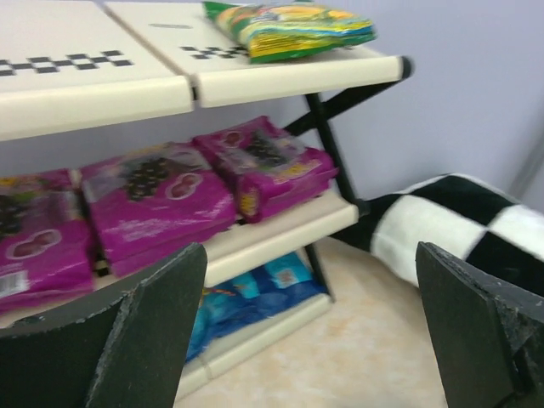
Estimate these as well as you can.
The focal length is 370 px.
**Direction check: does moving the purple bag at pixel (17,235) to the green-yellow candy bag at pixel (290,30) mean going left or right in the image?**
right

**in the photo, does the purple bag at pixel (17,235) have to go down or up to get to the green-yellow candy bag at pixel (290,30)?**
up

